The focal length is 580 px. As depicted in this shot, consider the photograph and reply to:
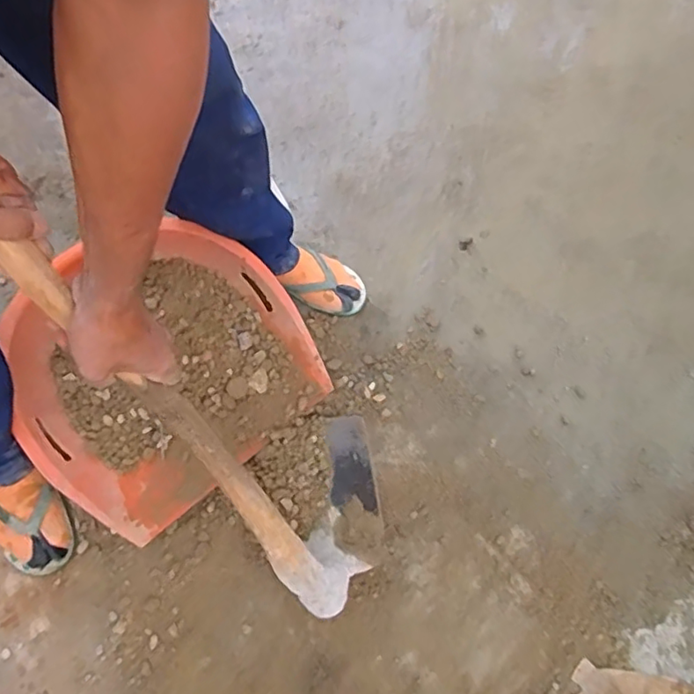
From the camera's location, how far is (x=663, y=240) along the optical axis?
42.06 inches

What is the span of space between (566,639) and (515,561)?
0.11 metres

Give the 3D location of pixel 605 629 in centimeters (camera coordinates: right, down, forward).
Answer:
(35.3, 38.5, 80.1)

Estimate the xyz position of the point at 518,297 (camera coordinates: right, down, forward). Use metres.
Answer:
(0.306, -0.088, 1.032)

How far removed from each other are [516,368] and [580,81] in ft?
2.50

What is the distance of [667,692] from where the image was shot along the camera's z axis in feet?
2.46

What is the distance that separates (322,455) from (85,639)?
1.344ft

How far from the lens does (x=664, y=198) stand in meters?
1.09

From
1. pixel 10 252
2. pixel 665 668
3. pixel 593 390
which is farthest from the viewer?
pixel 593 390

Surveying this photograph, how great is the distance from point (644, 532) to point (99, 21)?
0.91 metres

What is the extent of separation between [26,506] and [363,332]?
0.58 metres

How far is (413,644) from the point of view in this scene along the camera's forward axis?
2.652 ft

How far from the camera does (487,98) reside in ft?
4.29

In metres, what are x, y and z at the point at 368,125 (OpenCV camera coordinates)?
(0.047, -0.472, 1.219)

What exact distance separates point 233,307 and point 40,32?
468mm

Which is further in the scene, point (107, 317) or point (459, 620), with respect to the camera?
point (459, 620)

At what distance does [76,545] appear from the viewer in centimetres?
85.2

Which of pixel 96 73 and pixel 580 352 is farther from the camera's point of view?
pixel 580 352

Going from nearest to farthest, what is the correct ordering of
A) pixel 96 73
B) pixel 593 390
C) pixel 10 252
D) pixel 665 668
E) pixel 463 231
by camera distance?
1. pixel 96 73
2. pixel 10 252
3. pixel 665 668
4. pixel 593 390
5. pixel 463 231

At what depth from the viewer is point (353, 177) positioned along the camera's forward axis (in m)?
1.16

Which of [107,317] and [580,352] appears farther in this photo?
[580,352]

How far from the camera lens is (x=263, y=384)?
93.4 cm

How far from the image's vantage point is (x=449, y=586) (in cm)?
83.9
